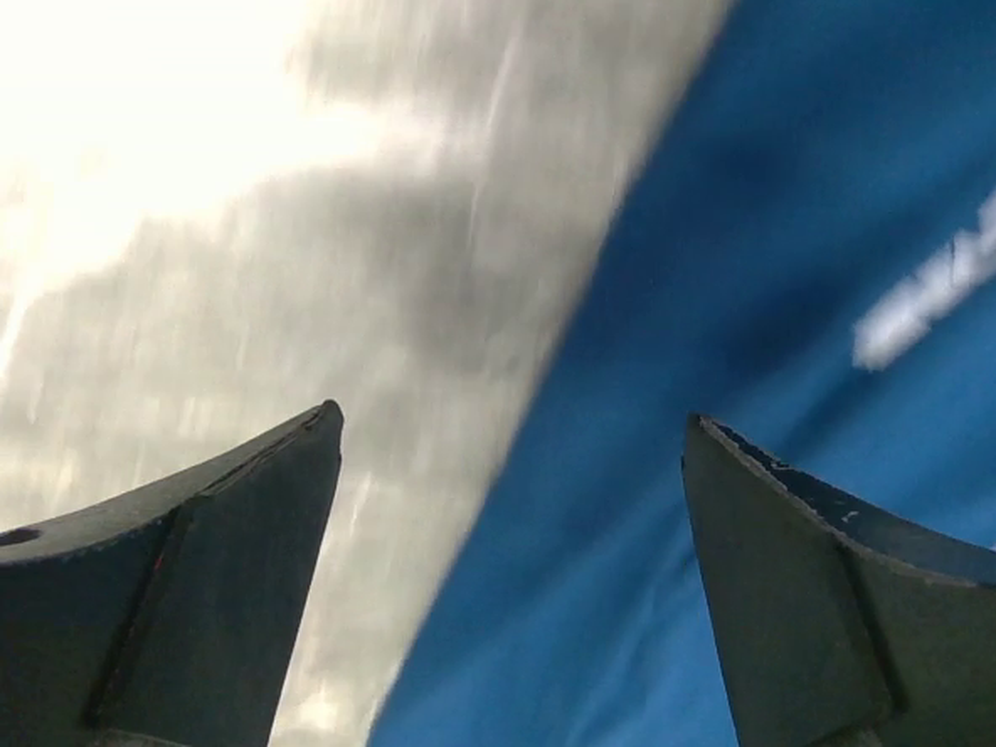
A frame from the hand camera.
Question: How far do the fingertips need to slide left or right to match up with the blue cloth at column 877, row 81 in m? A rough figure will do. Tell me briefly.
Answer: 0.08 m right.

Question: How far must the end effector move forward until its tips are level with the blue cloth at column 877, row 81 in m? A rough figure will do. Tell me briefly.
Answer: About 0.06 m, forward only.

